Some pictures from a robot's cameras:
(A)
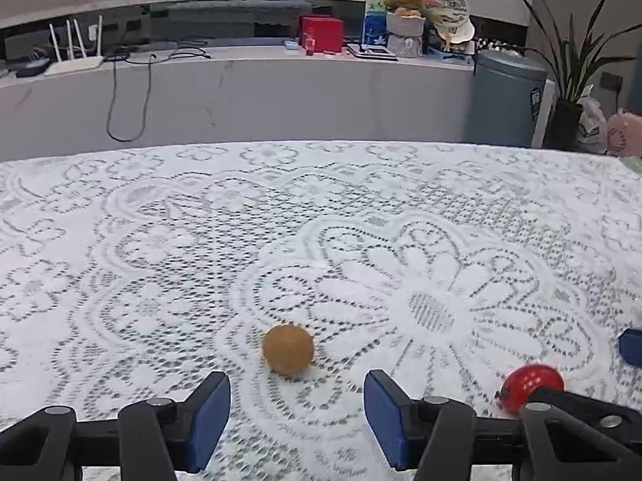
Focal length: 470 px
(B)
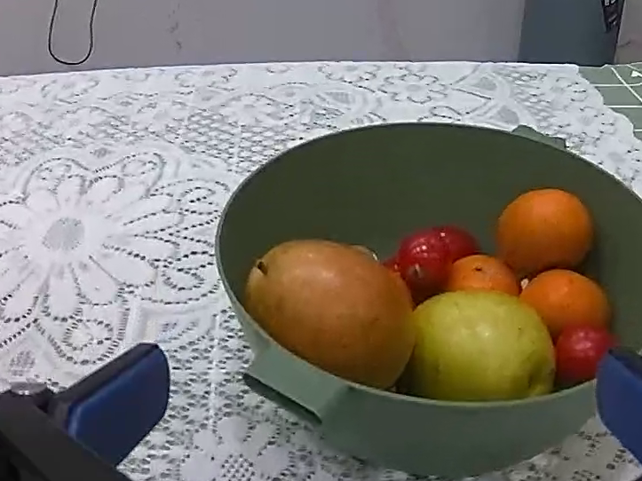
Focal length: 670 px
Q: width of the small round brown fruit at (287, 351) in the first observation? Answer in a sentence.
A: In reality, the small round brown fruit at (287, 351) in the first observation is 2.8 centimetres wide.
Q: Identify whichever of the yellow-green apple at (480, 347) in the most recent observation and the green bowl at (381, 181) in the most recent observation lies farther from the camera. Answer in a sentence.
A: Seen from the camera, of the yellow-green apple at (480, 347) in the most recent observation and the green bowl at (381, 181) in the most recent observation the further one is the green bowl.
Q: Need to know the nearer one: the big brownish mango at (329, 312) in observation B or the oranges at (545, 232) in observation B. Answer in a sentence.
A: Comparing how far the big brownish mango at (329, 312) in observation B and the oranges at (545, 232) in observation B are from the camera, the nearer is the big brownish mango.
